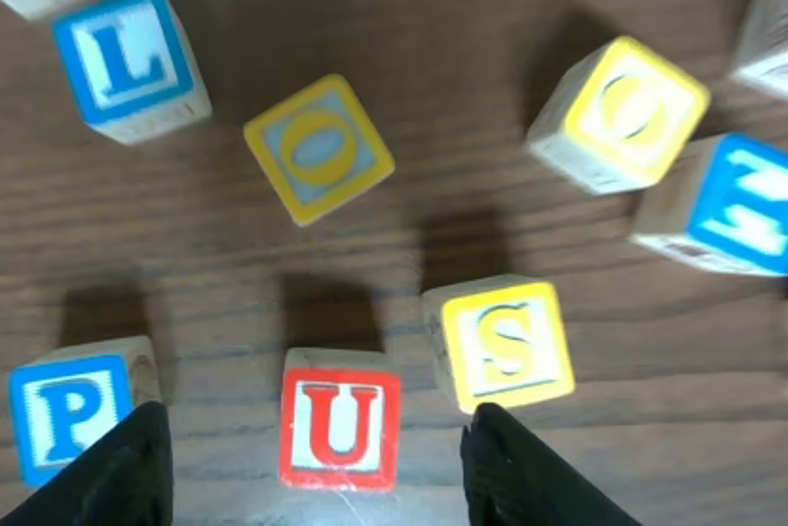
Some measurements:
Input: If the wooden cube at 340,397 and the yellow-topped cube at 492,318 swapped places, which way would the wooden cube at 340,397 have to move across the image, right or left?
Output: right
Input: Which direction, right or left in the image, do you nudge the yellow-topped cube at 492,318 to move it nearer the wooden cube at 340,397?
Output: left
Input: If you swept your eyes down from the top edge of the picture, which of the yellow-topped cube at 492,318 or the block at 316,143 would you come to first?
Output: the block
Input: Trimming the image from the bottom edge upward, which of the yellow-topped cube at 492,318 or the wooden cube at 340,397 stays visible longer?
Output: the yellow-topped cube
